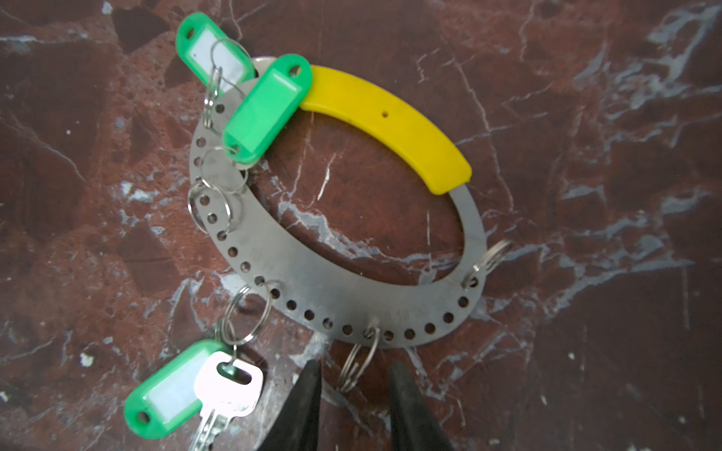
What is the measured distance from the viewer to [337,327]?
0.102m

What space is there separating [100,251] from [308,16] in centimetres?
14.0

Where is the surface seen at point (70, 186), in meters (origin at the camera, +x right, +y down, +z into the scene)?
(-0.134, -0.018, 0.121)

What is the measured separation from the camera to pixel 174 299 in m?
0.111

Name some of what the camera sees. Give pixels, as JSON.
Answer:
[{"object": "keyring", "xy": [332, 301]}, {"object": "small split ring", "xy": [353, 366]}]

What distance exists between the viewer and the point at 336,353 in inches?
4.06

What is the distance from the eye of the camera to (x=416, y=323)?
9.9cm

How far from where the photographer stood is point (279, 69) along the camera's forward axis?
4.20 inches

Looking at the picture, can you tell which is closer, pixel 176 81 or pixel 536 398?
pixel 536 398

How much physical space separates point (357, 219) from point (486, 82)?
78 millimetres

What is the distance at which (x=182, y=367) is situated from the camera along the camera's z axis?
10.2cm

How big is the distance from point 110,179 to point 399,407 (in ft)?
0.499

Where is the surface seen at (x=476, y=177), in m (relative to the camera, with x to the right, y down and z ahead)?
(0.052, -0.019, 0.105)

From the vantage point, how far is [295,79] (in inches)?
4.11

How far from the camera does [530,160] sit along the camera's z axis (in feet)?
0.340

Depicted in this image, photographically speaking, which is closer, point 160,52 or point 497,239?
point 497,239

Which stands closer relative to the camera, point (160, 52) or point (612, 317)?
point (612, 317)
